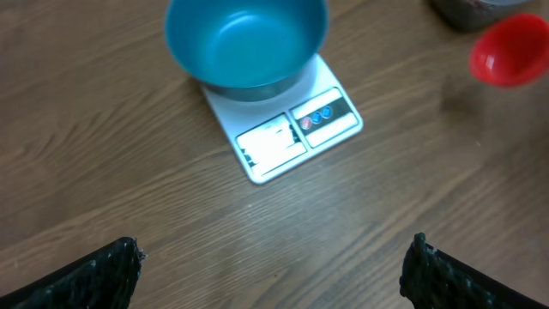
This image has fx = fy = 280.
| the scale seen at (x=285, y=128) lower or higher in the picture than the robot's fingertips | higher |
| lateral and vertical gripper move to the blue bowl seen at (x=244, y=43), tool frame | 3.8 centimeters left, then 4.4 centimeters up |
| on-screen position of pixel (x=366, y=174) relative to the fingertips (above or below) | above |
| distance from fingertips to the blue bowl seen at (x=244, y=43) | 30.8 centimeters |
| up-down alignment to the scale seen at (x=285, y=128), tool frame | 4.5 centimeters down |
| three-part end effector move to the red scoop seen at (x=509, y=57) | 23.1 centimeters right, then 3.9 centimeters up, then 21.6 centimeters forward |
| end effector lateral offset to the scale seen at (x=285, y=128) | 1.2 centimeters right |
